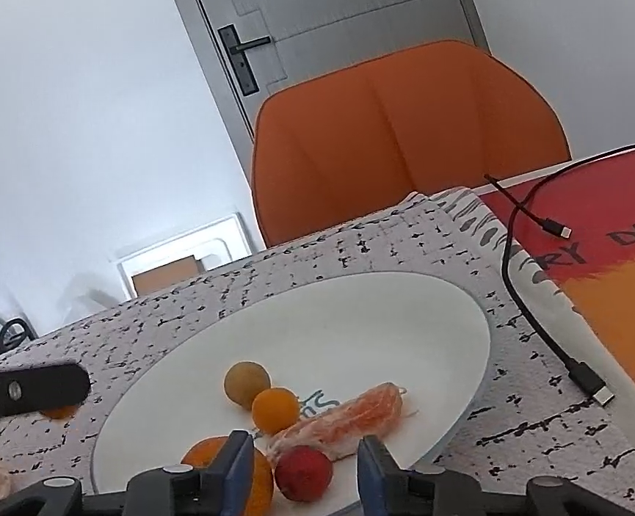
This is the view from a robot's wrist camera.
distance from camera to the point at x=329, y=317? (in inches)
13.0 in.
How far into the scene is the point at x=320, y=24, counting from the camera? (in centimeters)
162.0 cm.
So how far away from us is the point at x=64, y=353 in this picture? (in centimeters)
52.2 cm.
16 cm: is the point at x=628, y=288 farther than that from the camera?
Yes.
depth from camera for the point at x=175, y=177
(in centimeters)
176.6 cm.
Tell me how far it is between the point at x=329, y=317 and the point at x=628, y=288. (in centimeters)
18.6 cm.
